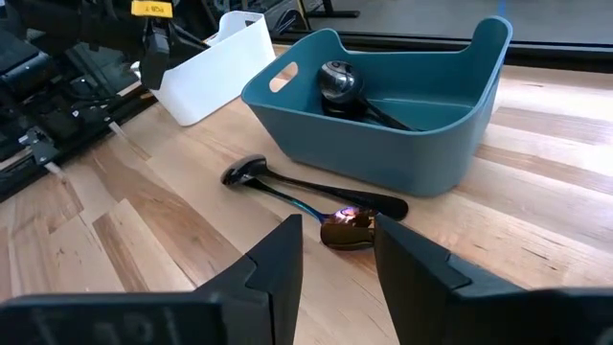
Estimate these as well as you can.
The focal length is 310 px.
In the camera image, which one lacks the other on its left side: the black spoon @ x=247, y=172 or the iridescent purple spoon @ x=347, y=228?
The black spoon
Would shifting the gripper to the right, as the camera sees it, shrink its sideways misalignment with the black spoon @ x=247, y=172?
No
